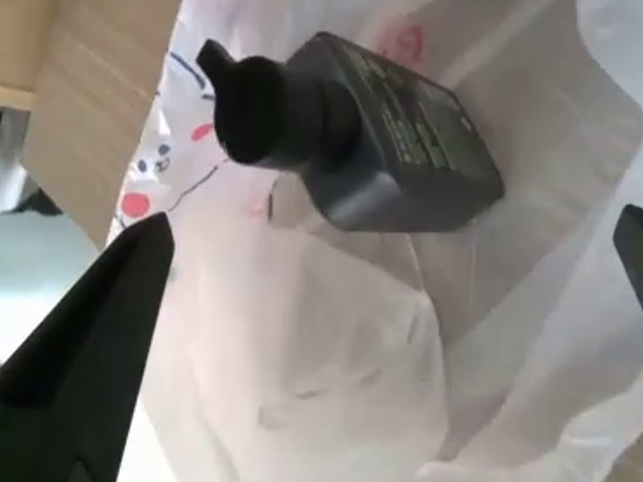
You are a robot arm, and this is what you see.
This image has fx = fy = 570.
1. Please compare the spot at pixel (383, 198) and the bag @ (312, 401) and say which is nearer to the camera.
spot at pixel (383, 198)
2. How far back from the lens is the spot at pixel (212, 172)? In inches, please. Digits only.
9.2
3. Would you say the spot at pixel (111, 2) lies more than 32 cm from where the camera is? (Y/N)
Y
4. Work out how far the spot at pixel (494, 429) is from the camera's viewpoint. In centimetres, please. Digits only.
23.0
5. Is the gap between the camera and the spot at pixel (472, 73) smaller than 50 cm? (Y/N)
Y
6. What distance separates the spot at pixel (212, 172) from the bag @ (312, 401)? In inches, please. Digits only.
5.2
